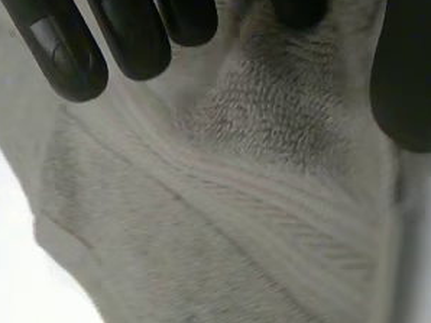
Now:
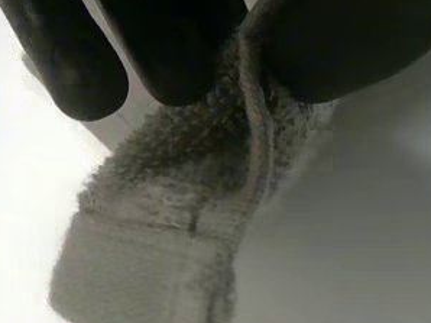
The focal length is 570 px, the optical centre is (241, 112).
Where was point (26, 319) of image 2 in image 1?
out of view
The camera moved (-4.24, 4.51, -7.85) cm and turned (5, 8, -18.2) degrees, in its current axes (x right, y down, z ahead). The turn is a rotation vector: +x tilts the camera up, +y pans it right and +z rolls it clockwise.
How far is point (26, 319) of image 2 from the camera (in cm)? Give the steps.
Same point in image 1: out of view, so can't triangulate
Estimated depth ≈ 29.4 cm
